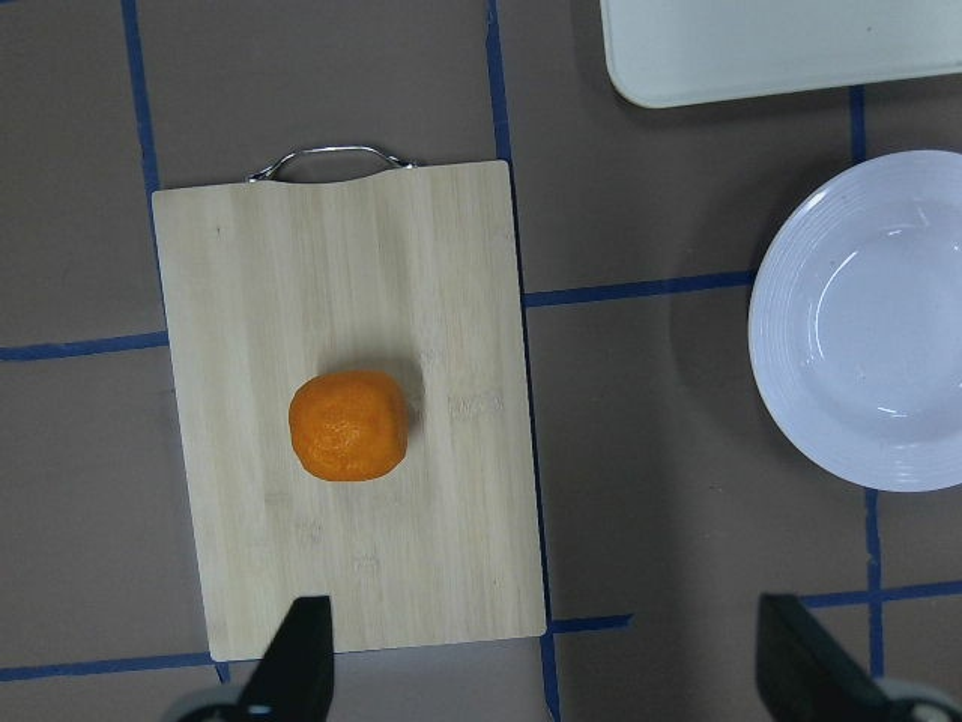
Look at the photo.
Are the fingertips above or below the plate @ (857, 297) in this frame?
Below.

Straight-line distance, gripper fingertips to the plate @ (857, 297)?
40.9 cm.

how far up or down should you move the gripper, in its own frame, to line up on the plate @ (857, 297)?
Up by 6.7 cm.

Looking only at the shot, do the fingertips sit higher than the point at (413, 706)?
Yes.

